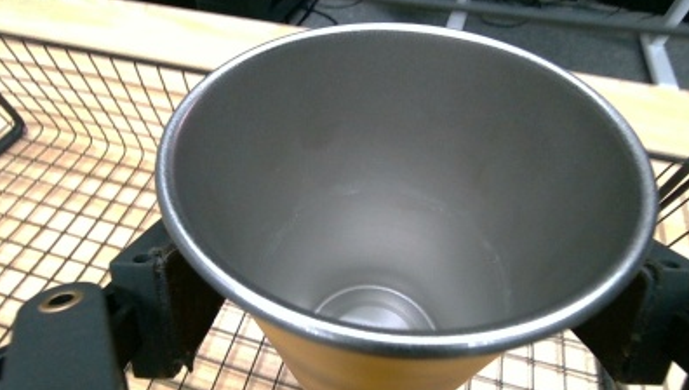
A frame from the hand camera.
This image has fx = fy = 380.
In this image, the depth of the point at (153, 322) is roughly 6.7 centimetres.
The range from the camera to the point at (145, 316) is 6.7 centimetres.
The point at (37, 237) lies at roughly 20.6 centimetres from the camera.
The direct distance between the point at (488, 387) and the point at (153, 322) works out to 14.3 centimetres.
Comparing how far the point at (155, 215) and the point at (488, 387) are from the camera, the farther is the point at (155, 215).
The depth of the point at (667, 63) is 129.6 centimetres.
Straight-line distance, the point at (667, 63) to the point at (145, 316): 175.7 centimetres.
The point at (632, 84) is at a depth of 28.1 centimetres.
